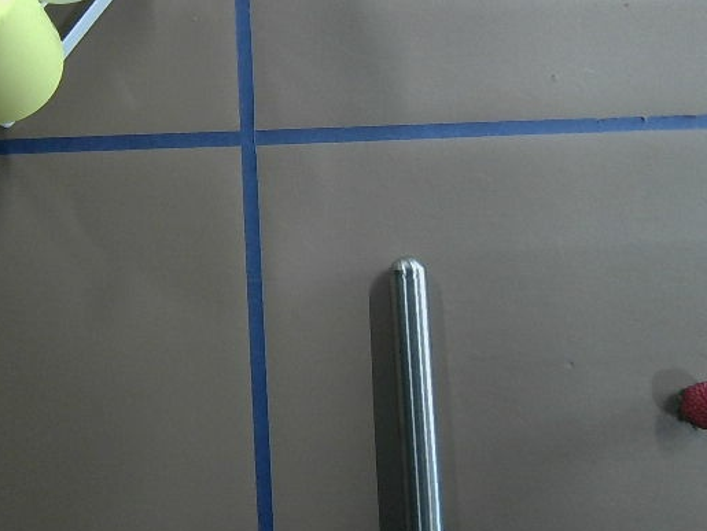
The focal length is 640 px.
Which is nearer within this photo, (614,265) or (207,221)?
(207,221)

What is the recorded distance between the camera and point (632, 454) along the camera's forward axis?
0.433 m

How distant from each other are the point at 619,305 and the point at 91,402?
0.349 meters

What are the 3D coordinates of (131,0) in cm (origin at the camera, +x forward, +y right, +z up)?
(40.4, -14.4, 17.1)

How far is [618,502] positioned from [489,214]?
208 millimetres

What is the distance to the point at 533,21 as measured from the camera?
43.1 cm

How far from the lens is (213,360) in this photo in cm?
40.6

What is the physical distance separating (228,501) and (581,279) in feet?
0.890

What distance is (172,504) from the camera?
0.401 m

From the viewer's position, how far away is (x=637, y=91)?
1.434ft

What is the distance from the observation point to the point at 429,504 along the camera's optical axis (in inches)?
15.69

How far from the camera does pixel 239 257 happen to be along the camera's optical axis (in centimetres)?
40.9

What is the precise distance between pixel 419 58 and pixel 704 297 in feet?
0.818

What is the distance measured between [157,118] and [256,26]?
8.8 centimetres

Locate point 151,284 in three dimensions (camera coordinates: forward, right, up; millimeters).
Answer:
(403, -129, -12)

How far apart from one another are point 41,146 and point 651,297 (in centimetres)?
41.0

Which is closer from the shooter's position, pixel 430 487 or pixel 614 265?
pixel 430 487

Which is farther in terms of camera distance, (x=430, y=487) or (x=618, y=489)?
(x=618, y=489)

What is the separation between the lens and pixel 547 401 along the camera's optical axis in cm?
42.8

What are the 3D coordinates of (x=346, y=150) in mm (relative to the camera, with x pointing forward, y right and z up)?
(417, -5, 75)

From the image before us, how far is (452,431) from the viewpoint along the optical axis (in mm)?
421
